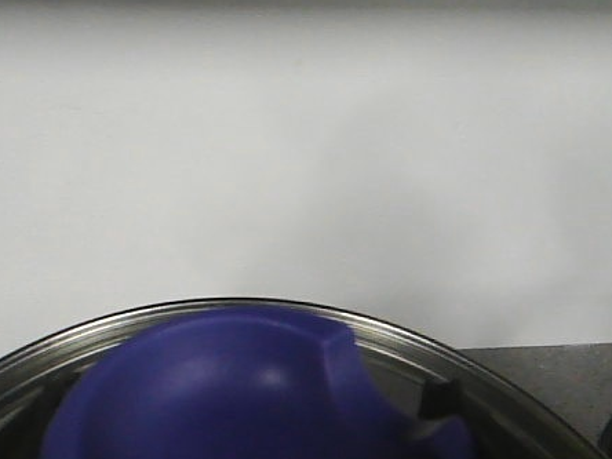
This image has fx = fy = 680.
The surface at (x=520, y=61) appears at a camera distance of 0.400 metres.
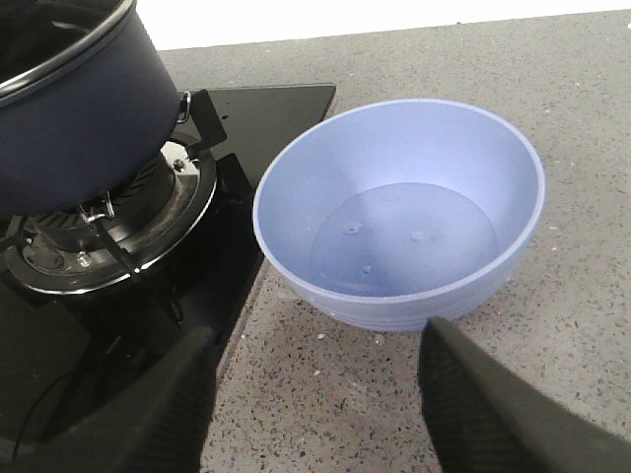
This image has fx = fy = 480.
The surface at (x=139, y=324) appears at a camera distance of 0.315 metres.
